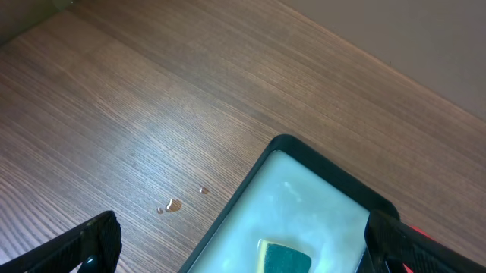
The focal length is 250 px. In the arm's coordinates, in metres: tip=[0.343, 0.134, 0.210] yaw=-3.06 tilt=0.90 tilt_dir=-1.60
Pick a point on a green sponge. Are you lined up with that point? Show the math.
Green sponge: pixel (281, 260)
Spot straight below the gripper: (217, 242)
Error right in the image: about 0.070 m
Error up in the image: about -0.019 m
Image right, in the arm's axes = (cos(yaw), sin(yaw)) = (cos(-3.06), sin(-3.06)) = (-0.997, -0.082)
Image up, in the arm's axes = (-sin(yaw), cos(yaw)) = (0.082, -0.997)
Move = error right * image right + error up * image up = 0.070 * (-0.997, -0.082) + (-0.019) * (0.082, -0.997) = (-0.071, 0.013) m
Goal = tip + move = (0.343, 0.134) + (-0.071, 0.013) = (0.272, 0.147) m
Distance to move = sqrt((-0.071)^2 + 0.013^2) = 0.072 m
Lined up (within 0.02 m)? 0.072 >= 0.02, so no
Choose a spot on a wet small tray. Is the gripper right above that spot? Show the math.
Wet small tray: pixel (299, 205)
Spot straight below the gripper: (217, 242)
Error right in the image: about 0.106 m
Error up in the image: about 0.047 m
Image right, in the arm's axes = (cos(yaw), sin(yaw)) = (cos(-3.06), sin(-3.06)) = (-0.997, -0.082)
Image up, in the arm's axes = (-sin(yaw), cos(yaw)) = (0.082, -0.997)
Move = error right * image right + error up * image up = 0.106 * (-0.997, -0.082) + 0.047 * (0.082, -0.997) = (-0.102, -0.056) m
Goal = tip + move = (0.343, 0.134) + (-0.102, -0.056) = (0.241, 0.078) m
Distance to move = sqrt((-0.102)^2 + (-0.056)^2) = 0.116 m
Lined up (within 0.02 m)? 0.116 >= 0.02, so no
